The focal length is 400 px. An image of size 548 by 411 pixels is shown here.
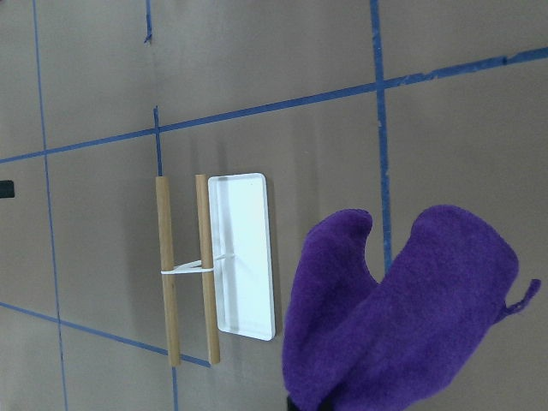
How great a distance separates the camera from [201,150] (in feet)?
2.097

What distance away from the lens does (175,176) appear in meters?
0.680

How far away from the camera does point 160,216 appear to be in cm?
50.2

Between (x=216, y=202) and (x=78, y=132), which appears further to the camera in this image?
(x=78, y=132)

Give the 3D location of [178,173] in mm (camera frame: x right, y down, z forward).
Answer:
(-165, -53, 675)

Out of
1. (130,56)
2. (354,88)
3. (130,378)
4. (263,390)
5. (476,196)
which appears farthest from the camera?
(130,378)

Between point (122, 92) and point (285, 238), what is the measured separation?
17.34 inches

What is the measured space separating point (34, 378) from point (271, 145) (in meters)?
0.981

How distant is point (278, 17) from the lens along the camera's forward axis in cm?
53.7

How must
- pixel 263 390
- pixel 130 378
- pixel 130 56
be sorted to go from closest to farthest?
pixel 263 390
pixel 130 56
pixel 130 378

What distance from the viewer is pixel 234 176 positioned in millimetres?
600

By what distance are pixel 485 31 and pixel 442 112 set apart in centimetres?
8.7

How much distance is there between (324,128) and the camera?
20.05 inches

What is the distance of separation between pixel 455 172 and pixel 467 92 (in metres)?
0.084

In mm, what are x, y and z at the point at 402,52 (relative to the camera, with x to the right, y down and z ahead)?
(143, -171, 447)

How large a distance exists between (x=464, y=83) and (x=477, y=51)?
0.032 meters

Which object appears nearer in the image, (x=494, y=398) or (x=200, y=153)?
(x=494, y=398)

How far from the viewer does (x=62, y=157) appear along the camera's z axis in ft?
2.927

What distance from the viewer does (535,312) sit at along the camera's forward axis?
1.279 feet

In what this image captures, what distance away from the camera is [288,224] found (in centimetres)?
55.1

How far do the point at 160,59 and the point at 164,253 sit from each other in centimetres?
36.2

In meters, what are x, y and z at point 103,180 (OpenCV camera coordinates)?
(-0.349, -0.049, 0.805)

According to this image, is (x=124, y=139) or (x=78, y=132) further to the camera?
(x=78, y=132)
